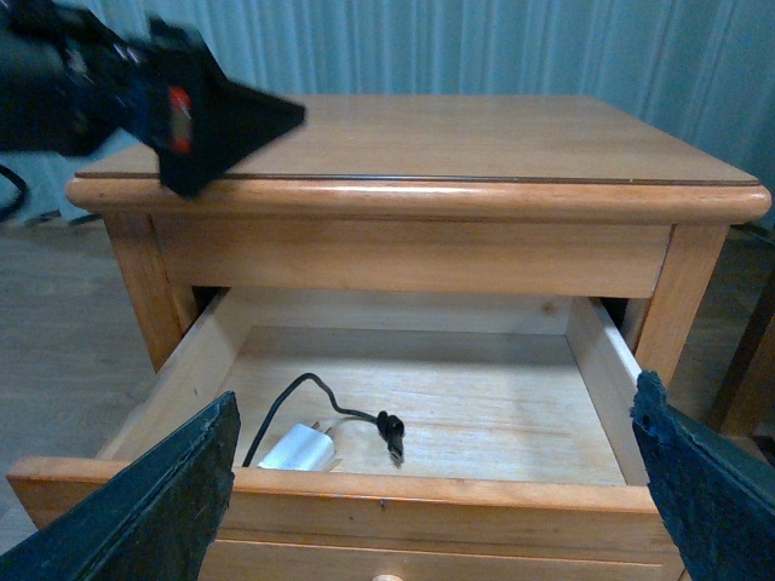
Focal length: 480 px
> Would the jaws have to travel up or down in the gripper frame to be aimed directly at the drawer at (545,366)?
down
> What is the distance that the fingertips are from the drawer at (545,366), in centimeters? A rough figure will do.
approx. 39 cm
